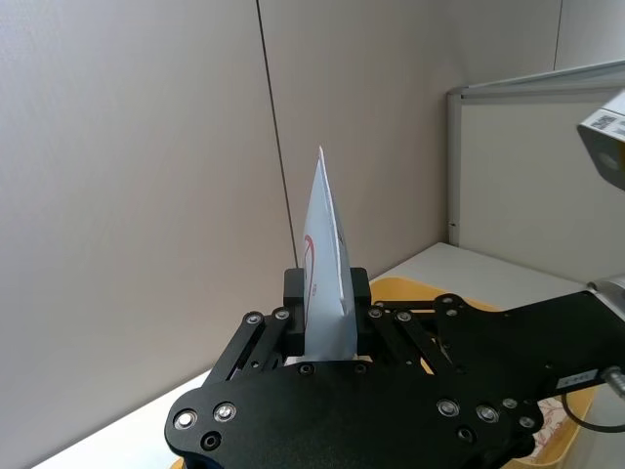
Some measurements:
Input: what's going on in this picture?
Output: a black robot gripper is holding up a thin, pale packet above a white table with a yellow tray on it, next to plain light walls.
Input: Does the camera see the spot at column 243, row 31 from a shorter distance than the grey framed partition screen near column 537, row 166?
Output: yes
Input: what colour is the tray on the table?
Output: yellow-orange
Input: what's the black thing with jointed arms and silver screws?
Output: a robot gripper
